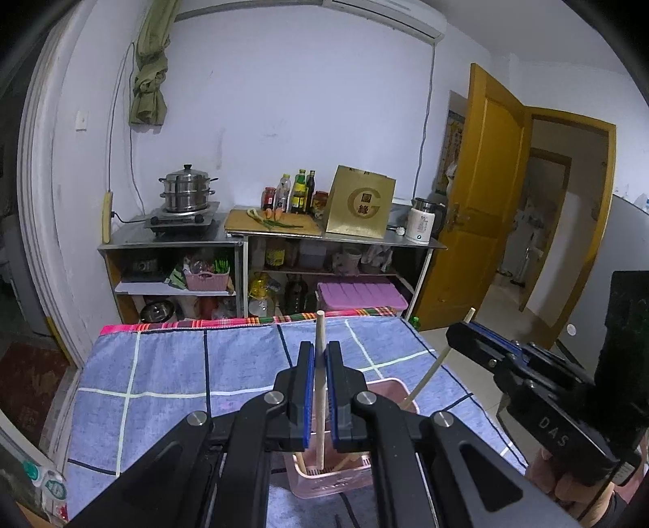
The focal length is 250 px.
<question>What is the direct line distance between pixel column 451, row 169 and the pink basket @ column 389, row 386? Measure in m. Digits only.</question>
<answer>1.48</answer>
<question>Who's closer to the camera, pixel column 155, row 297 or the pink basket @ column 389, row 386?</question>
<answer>pink basket @ column 389, row 386</answer>
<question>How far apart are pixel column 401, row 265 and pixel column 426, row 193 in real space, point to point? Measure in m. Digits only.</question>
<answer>0.59</answer>
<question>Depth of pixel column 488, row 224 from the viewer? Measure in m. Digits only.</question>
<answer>1.46</answer>
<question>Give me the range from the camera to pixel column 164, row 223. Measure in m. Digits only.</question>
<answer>0.93</answer>
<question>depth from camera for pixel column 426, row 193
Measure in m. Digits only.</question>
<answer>1.65</answer>
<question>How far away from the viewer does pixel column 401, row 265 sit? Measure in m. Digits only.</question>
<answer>1.70</answer>
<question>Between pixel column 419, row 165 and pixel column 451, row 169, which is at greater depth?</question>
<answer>pixel column 419, row 165</answer>
